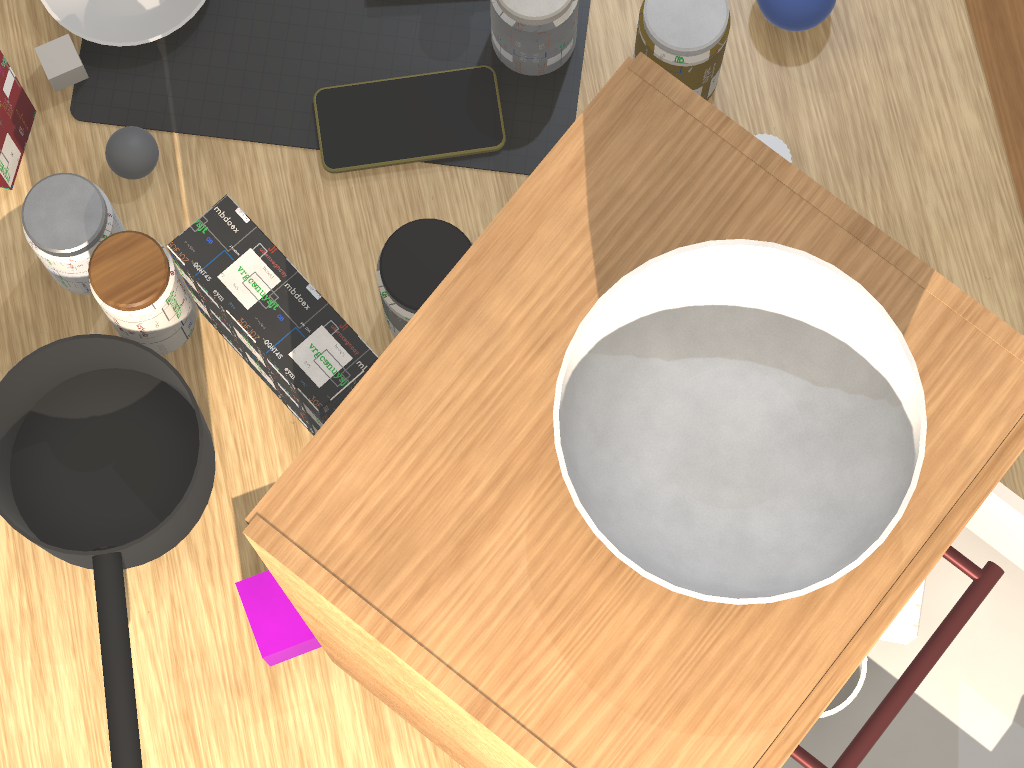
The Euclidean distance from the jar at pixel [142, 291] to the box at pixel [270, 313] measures 0.4 ft.
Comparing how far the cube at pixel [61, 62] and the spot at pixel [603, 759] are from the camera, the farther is the cube at pixel [61, 62].
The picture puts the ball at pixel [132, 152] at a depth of 6.3 ft.
